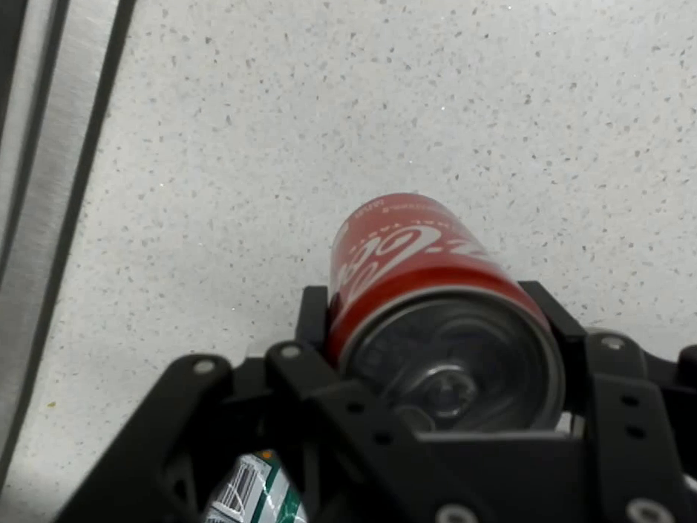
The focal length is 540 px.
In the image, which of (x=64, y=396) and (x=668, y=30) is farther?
(x=64, y=396)

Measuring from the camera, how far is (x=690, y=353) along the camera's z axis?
124 millimetres

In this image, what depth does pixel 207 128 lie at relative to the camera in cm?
26.0

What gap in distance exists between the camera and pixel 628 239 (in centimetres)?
27.3

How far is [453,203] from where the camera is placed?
27.0cm

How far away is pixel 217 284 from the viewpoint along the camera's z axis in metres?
0.286

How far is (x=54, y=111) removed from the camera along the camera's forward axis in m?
0.249

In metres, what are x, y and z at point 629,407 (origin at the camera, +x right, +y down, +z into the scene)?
(0.049, 0.026, 0.098)

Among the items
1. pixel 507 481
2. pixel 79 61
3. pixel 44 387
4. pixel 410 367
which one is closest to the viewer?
pixel 507 481

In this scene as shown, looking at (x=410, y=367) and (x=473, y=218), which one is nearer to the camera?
(x=410, y=367)

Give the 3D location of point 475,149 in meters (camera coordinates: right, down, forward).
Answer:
(0.060, -0.053, 0.262)

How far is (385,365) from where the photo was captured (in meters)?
0.131

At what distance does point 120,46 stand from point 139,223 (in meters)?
0.085

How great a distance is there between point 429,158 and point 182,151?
120 mm

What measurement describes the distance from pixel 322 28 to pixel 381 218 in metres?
0.117

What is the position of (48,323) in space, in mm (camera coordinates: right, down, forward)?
(-166, 34, 294)

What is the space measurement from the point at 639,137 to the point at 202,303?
229 mm

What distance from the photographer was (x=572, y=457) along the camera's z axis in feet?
0.311

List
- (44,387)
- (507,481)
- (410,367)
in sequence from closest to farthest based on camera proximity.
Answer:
1. (507,481)
2. (410,367)
3. (44,387)

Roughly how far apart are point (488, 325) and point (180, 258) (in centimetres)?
19.5

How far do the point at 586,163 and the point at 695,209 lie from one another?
57mm

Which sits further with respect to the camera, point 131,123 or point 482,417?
point 131,123

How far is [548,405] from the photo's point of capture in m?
0.135
